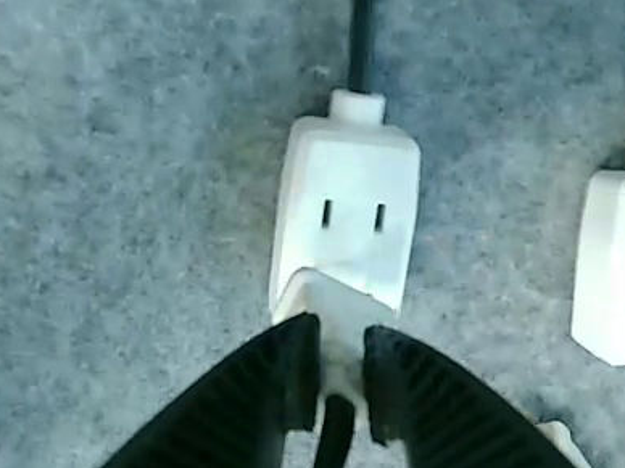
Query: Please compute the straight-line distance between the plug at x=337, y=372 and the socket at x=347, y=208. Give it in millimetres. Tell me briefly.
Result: Roughly 44 mm in a straight line.
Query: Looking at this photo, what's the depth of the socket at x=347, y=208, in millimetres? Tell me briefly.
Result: Maybe 159 mm.
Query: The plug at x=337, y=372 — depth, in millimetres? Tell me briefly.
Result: It's 126 mm away.
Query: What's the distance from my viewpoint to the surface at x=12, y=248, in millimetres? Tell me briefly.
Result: Estimated at 169 mm.
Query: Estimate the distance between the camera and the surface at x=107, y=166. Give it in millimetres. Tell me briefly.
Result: Around 165 mm.
